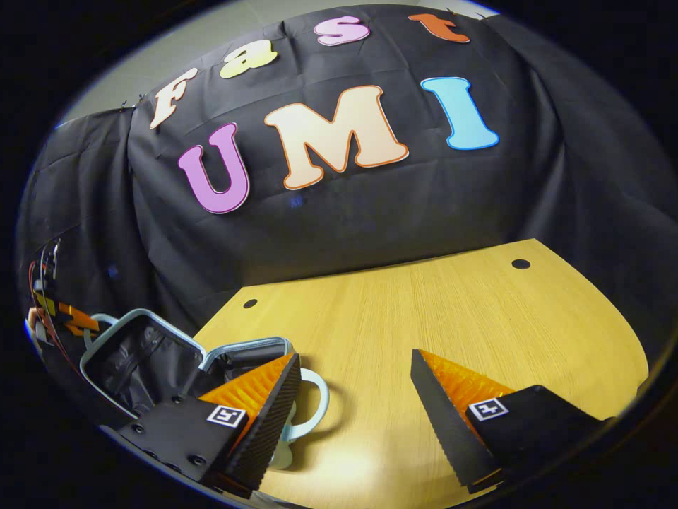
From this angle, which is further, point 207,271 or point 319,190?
point 207,271

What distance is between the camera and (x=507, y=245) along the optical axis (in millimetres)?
597

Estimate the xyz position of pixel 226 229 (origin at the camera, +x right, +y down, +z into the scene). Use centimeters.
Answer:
(-40.6, -10.4, 73.5)

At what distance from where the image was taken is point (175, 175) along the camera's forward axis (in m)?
0.660

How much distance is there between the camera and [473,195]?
56.4cm

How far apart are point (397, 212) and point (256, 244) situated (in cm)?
48.5

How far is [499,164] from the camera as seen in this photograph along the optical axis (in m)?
0.500

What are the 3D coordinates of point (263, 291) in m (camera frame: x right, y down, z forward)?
(-0.283, 0.155, 0.800)

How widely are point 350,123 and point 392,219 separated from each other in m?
0.351

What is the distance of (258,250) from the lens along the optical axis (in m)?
0.758

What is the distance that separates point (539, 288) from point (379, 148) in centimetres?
59.4

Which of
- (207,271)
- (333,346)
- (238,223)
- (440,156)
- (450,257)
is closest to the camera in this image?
(333,346)

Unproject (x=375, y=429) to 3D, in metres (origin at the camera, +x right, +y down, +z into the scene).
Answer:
(0.048, 0.294, 0.234)

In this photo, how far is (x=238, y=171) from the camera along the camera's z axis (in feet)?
2.049

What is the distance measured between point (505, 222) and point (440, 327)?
47.1 cm

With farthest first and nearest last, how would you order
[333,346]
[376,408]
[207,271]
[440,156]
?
[207,271]
[440,156]
[333,346]
[376,408]

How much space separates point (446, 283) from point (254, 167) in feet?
2.251

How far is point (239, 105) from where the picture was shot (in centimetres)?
55.5

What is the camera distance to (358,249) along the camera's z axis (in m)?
0.704

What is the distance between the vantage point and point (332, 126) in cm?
55.9

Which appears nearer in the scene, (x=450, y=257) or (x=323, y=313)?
(x=323, y=313)

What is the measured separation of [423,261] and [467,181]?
0.318 metres

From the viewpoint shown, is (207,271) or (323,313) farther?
(207,271)
